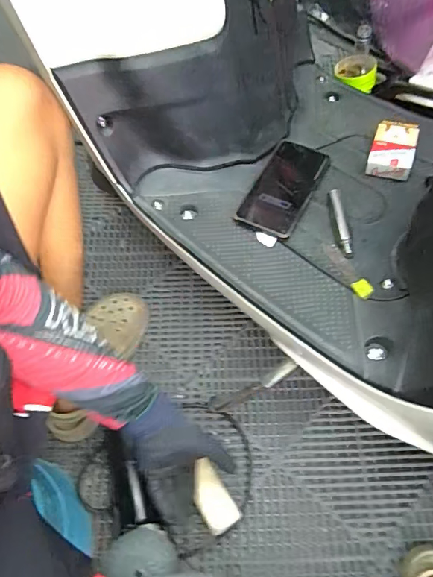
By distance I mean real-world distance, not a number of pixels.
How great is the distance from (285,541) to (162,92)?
26.77 inches

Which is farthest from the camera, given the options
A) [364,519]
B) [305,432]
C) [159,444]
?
[305,432]

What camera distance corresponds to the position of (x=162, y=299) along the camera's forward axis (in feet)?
3.009

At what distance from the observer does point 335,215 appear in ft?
1.952

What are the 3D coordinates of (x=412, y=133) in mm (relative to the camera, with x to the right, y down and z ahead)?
(294, -230, 643)

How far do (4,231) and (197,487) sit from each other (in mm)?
451

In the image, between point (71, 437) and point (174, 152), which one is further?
point (71, 437)

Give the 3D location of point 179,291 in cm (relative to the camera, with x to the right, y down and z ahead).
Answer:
(-7.6, 1.0, 92.7)

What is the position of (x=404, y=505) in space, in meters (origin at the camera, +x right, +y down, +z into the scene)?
(0.309, 0.357, 0.685)

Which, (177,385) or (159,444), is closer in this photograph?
(159,444)

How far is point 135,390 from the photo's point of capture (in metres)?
0.507

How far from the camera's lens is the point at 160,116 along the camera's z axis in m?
0.573

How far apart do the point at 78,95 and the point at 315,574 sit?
2.447 feet

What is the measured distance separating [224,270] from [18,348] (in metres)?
0.251

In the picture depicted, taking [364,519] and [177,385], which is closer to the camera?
[364,519]

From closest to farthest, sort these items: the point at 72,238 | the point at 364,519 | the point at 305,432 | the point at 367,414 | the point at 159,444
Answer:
the point at 367,414, the point at 159,444, the point at 72,238, the point at 364,519, the point at 305,432

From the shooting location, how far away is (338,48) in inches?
62.87

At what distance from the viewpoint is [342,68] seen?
3.570 feet

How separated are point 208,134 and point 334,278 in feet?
0.880

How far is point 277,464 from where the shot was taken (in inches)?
28.56

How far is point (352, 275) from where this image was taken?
534 mm

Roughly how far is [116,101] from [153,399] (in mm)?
368

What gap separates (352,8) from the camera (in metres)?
1.464
